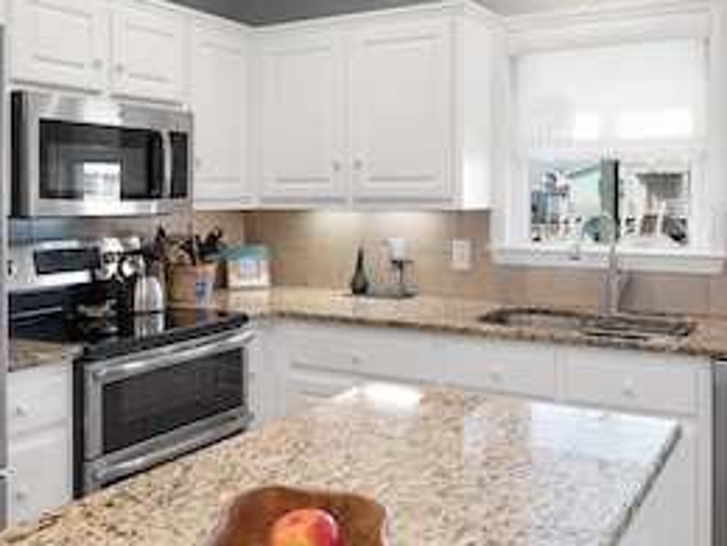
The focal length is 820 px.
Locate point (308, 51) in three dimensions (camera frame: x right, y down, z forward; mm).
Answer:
(-247, -1010, 3645)

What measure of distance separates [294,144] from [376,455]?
7.96 feet

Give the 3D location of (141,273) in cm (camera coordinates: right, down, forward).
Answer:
(-89, -1, 332)

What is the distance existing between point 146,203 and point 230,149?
680 millimetres

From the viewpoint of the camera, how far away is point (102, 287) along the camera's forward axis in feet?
10.8

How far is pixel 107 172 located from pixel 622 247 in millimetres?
2052

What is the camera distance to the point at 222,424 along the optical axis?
10.3ft

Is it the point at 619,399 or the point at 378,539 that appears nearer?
the point at 378,539

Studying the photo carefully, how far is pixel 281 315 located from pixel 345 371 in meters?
0.35

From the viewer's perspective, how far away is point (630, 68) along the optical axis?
333 cm

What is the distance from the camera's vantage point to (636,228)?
3378 mm

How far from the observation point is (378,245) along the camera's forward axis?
3.93m

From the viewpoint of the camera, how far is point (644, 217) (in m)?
3.37

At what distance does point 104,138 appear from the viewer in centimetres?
296

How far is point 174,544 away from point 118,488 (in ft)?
0.89

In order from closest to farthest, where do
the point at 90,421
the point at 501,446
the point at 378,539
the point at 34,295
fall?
the point at 378,539
the point at 501,446
the point at 90,421
the point at 34,295

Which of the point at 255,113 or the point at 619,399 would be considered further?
the point at 255,113

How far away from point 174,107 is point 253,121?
543 millimetres

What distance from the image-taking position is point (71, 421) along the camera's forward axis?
8.42 feet

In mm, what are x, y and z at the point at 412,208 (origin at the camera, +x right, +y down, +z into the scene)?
(211, -284, 3492)

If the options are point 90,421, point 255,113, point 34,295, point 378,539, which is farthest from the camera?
point 255,113

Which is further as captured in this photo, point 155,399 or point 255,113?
point 255,113

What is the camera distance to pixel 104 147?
2.96 metres
